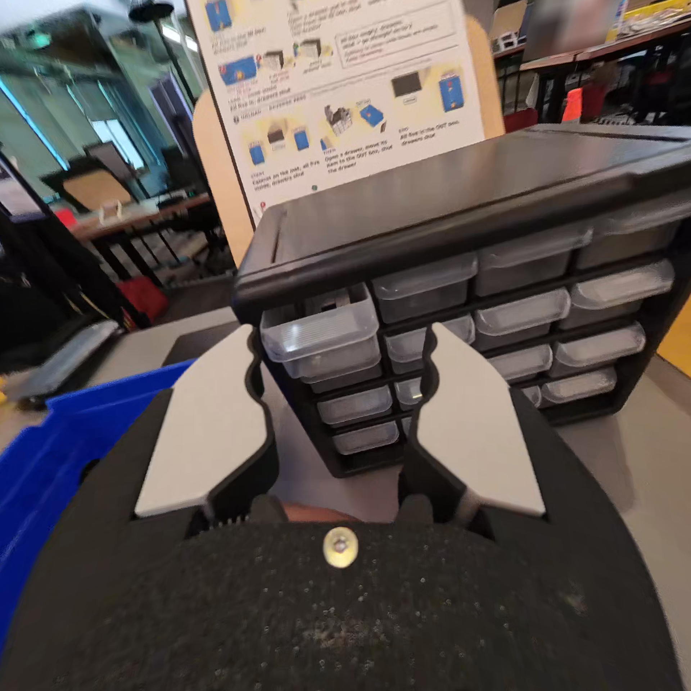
1. How far does the camera sit from the spot at pixel (x=643, y=21)?
Around 178 centimetres
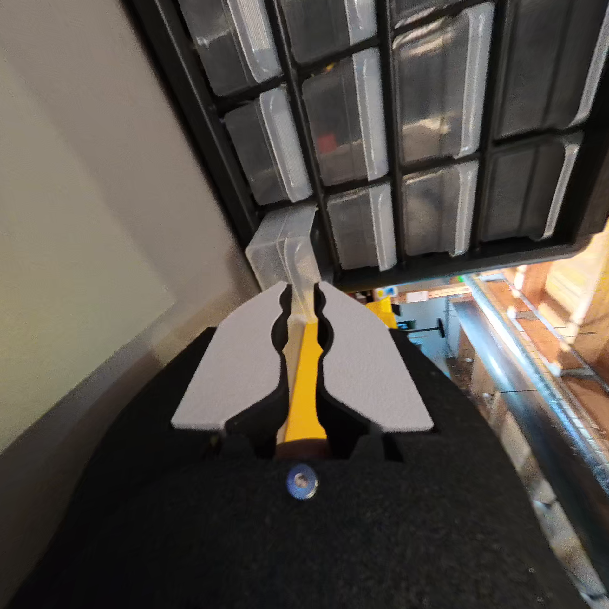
2. How far does the camera sit from the spot at pixel (x=194, y=104)?
Around 13 centimetres
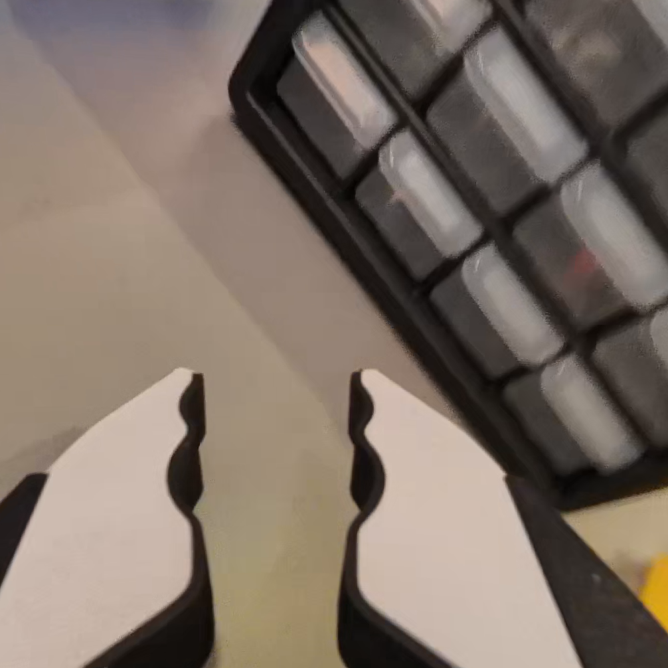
3. How far does the camera sit from the spot at pixel (x=285, y=320)?
Around 23 centimetres
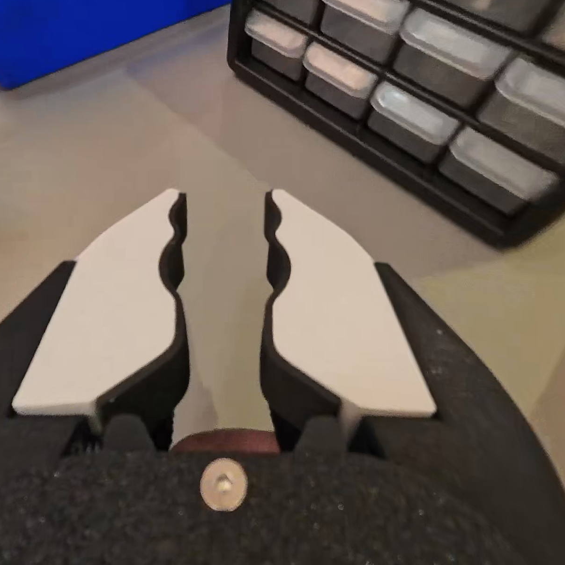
4. How far does the camera sit from the spot at pixel (x=245, y=160)?
Around 27 centimetres
